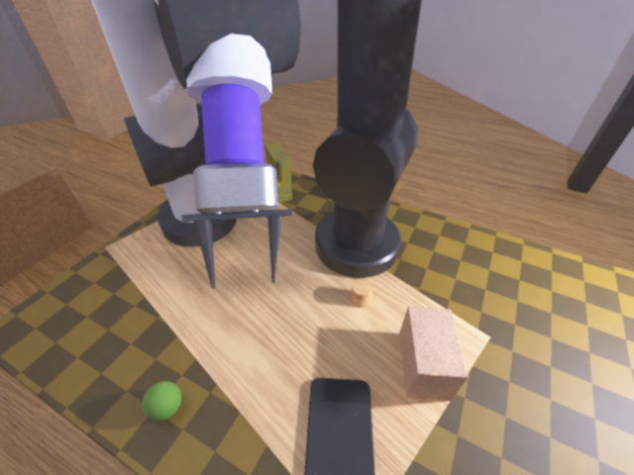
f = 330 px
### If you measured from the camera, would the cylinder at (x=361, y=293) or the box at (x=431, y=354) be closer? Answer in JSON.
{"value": "box"}

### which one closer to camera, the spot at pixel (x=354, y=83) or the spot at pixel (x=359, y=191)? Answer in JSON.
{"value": "spot at pixel (x=354, y=83)"}

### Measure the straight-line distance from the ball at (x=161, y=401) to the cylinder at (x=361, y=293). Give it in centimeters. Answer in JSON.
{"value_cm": 27.1}

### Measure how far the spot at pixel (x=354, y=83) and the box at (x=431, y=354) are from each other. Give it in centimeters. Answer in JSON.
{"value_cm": 30.8}

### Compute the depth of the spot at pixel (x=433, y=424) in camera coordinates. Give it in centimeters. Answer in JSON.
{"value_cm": 37.3}

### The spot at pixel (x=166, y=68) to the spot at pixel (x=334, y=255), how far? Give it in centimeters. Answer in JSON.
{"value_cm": 32.5}

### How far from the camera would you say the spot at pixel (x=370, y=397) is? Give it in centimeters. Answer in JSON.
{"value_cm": 39.4}

